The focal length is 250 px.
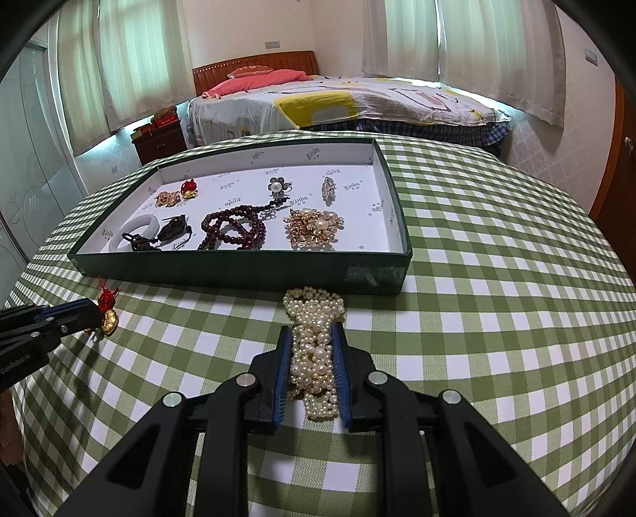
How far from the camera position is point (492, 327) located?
0.389 ft

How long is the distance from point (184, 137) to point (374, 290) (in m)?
2.47

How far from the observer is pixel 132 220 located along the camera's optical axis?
0.23 m

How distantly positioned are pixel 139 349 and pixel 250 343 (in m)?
0.08

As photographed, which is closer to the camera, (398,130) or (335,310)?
(335,310)

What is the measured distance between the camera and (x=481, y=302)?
0.13 meters

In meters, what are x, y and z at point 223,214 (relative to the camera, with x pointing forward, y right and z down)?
(0.199, -0.075, -0.051)

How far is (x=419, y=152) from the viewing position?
12.00 inches

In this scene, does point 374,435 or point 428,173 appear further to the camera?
point 428,173

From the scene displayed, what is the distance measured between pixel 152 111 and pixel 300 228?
2.48m

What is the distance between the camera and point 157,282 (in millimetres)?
169

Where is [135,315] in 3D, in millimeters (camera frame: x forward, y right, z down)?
(151, -135, 32)

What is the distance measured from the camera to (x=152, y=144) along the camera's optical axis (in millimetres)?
1551

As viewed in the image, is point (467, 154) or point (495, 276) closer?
point (495, 276)

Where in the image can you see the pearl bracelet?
(313, 350)

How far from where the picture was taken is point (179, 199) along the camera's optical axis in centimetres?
26.9

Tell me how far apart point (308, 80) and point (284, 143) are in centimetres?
216.2

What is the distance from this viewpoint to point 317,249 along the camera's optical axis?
17.5 cm
